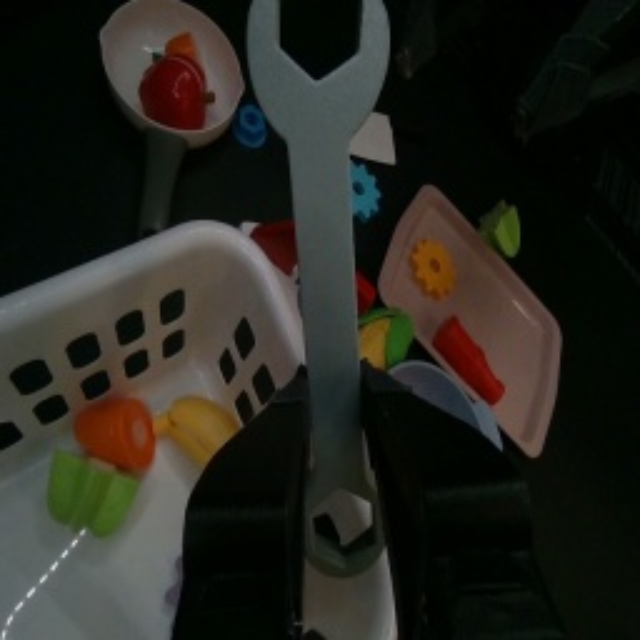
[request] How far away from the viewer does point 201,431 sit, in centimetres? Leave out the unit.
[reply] 25.2
